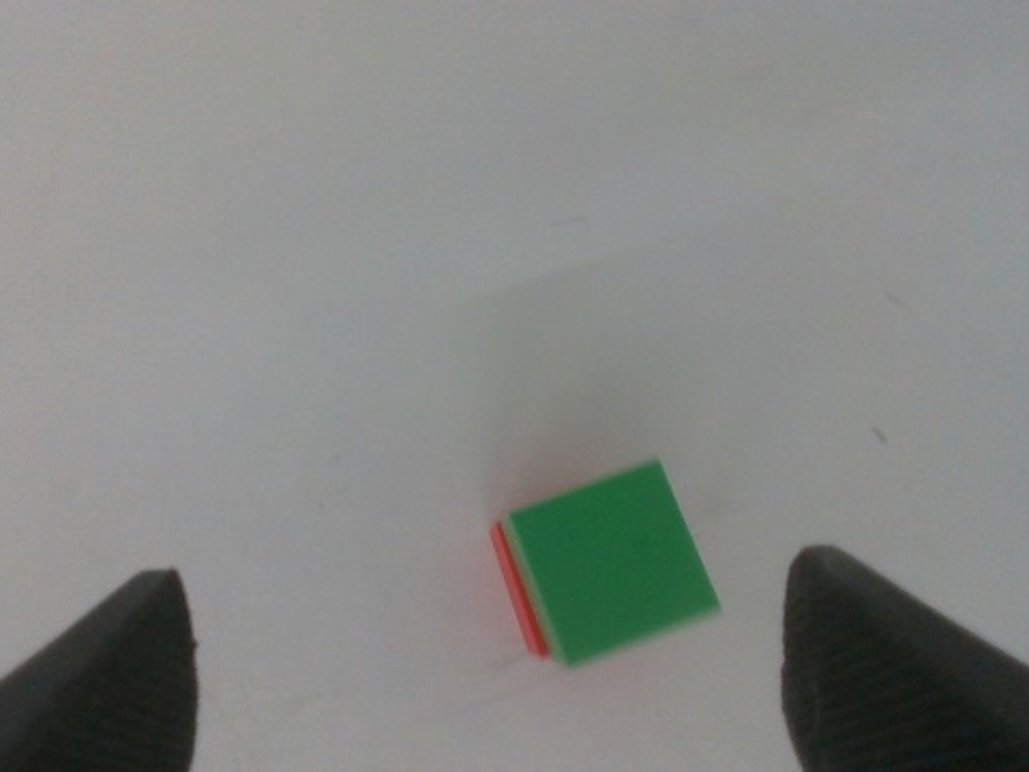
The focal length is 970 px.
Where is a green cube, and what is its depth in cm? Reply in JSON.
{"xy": [609, 562], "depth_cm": 27.3}
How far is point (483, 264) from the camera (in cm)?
41.8
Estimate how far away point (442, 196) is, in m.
0.427
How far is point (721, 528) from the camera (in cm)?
38.9
